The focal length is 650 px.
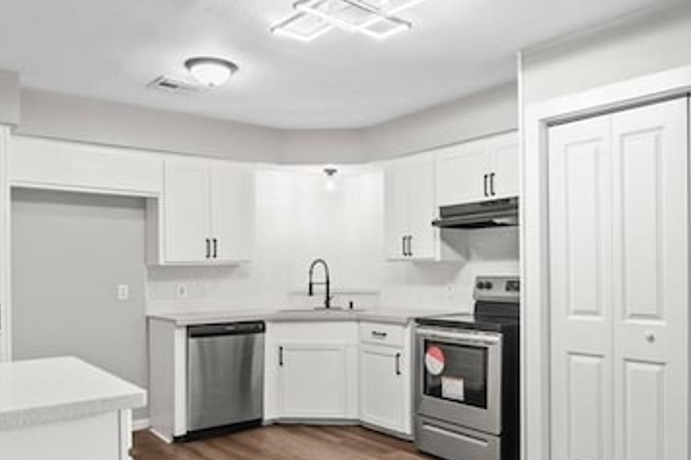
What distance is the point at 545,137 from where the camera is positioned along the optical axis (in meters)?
3.55

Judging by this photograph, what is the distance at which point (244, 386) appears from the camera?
505cm

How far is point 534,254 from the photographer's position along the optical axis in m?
3.54

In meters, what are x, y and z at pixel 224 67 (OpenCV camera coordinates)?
(-0.70, -0.95, 3.92)

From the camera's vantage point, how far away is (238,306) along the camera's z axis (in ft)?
18.7

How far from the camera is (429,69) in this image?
405 centimetres

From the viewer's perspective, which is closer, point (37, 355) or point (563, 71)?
point (563, 71)

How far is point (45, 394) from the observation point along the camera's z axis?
208 centimetres

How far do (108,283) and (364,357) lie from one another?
80.5 inches

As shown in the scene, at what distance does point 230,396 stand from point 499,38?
10.5 feet

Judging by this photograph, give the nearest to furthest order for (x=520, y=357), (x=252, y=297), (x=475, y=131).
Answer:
(x=520, y=357) < (x=475, y=131) < (x=252, y=297)

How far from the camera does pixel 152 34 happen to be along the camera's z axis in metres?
3.50

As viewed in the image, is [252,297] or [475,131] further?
[252,297]

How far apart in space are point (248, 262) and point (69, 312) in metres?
1.40

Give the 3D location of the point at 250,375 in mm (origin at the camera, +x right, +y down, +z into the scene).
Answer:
(-725, 1124, 5087)

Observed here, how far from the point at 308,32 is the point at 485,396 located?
231cm

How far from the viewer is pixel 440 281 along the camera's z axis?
204 inches

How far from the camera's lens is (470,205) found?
14.3ft

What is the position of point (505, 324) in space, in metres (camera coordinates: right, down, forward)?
(0.98, 0.58, 3.90)

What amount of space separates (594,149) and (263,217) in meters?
3.18

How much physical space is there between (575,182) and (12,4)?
2.86 m

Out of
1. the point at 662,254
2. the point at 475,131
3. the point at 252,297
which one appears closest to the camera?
the point at 662,254

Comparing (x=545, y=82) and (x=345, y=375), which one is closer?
(x=545, y=82)
